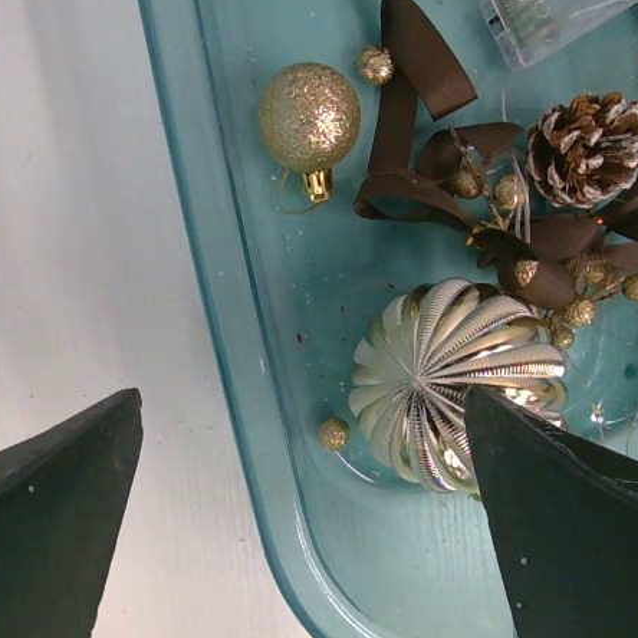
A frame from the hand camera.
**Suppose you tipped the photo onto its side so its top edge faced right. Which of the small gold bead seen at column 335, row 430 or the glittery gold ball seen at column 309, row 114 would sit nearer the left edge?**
the small gold bead

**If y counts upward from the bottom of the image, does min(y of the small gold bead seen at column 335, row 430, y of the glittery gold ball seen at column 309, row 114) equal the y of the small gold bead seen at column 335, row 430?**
yes

